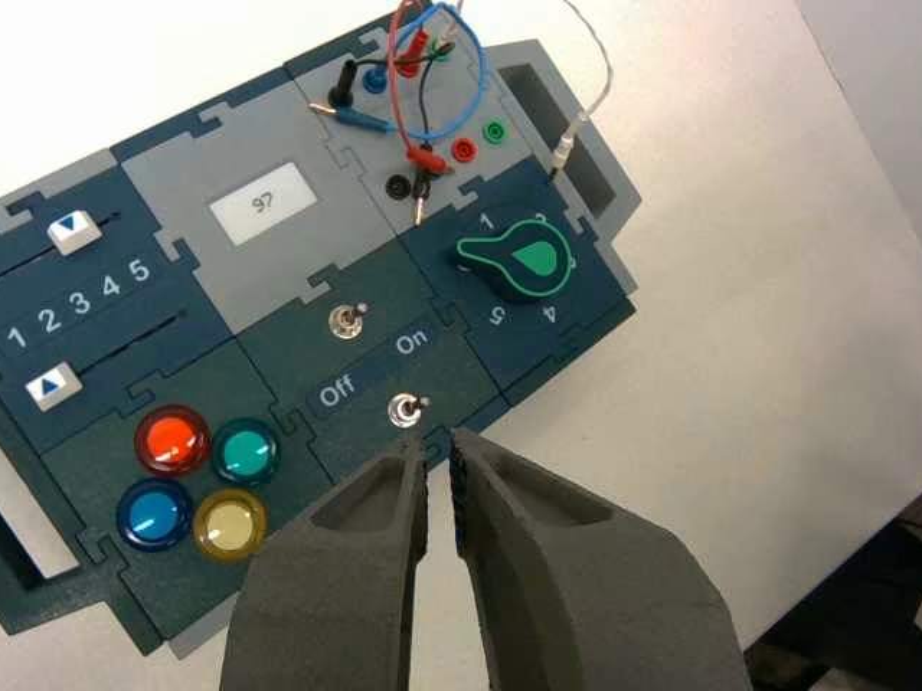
- Would moving the gripper rightward in the image take it from the green-rimmed knob located at column 522, row 258 toward the top switch located at column 72, row 231?
A. no B. yes
- A
- Would tapping the top switch located at column 72, row 231 from the left move it closer to the middle of the image?
A. yes B. no
- A
